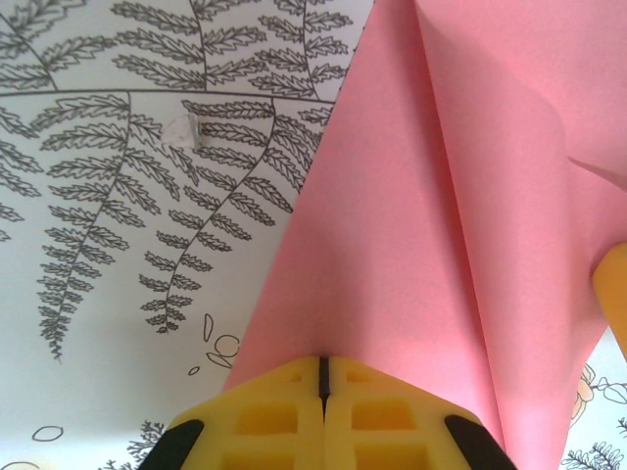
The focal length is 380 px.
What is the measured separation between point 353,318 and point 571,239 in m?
0.056

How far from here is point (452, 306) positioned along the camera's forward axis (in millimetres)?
94

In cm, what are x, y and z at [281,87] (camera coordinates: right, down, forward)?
(-0.7, -2.8, 7.1)

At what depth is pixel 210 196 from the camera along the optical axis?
7.5 centimetres

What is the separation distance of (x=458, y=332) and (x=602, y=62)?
6.9 centimetres

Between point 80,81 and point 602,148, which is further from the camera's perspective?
point 602,148

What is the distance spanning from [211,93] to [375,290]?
5.4 centimetres

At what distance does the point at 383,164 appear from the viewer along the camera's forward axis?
3.12 inches

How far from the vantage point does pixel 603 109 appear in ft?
0.275

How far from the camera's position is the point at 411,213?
84mm

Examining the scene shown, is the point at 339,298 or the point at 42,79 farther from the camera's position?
the point at 339,298

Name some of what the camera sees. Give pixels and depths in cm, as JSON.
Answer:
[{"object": "paper", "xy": [411, 245], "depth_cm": 8.7}]

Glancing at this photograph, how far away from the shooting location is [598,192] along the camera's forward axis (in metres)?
0.090

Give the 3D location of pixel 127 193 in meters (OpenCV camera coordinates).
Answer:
(-0.036, -0.008, 0.072)

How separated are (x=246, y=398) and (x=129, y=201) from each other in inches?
1.71

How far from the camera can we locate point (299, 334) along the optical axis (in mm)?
89

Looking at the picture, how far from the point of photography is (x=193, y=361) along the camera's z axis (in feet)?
0.284
